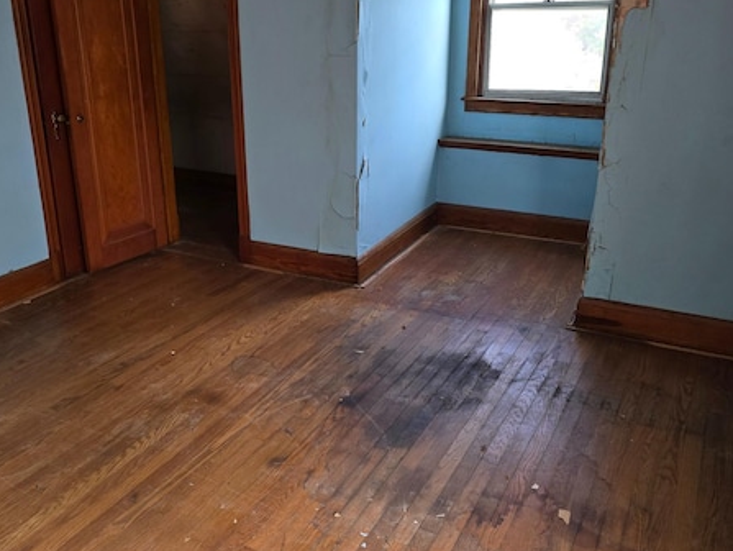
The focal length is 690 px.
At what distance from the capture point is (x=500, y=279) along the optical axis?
405 centimetres

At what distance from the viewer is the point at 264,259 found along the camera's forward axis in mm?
4154

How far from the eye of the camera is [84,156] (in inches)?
150

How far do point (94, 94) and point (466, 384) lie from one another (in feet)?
8.54

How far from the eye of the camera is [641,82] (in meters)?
2.99

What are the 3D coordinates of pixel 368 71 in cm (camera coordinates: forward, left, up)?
(365, -1, 110)

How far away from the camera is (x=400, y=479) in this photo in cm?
232

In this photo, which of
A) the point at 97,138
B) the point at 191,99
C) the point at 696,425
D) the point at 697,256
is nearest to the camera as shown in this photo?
the point at 696,425

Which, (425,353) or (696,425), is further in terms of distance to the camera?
(425,353)

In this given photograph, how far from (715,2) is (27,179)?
3.38 m

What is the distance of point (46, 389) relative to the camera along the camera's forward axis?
9.21 ft

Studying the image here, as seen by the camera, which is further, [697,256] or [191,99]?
[191,99]

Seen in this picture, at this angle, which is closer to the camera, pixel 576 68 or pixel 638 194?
pixel 638 194

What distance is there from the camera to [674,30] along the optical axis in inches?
114

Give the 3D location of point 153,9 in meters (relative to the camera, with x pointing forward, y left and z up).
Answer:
(4.04, 1.30, 1.62)

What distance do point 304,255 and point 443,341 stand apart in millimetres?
1133

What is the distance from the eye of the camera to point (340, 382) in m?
2.89

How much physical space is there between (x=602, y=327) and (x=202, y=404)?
1.92 metres

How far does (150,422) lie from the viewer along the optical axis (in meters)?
2.59

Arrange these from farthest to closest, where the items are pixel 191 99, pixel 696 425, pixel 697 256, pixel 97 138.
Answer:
1. pixel 191 99
2. pixel 97 138
3. pixel 697 256
4. pixel 696 425

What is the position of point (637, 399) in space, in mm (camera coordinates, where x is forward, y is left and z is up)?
(2815, -1075, -490)

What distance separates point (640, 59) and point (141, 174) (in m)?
2.88

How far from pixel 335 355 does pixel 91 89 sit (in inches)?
82.1
